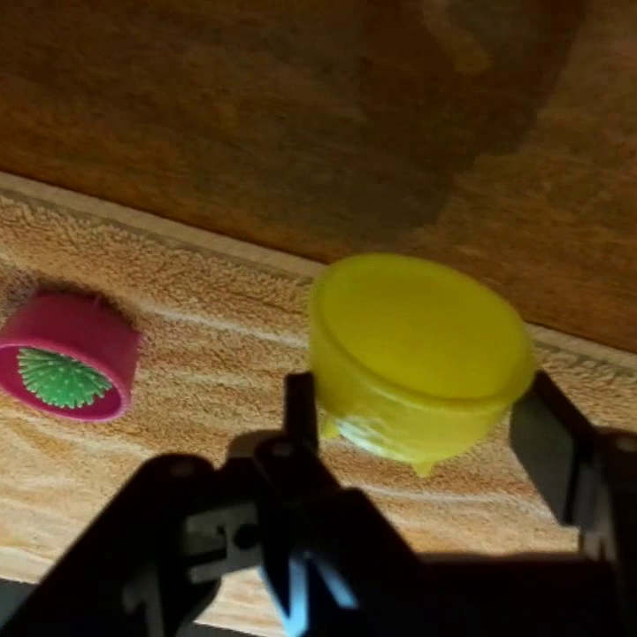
- gripper aperture needed for the green spiky ball @ <62, 379> (centimeters)? Tell me briefly.
- Probably around 3.6 cm.
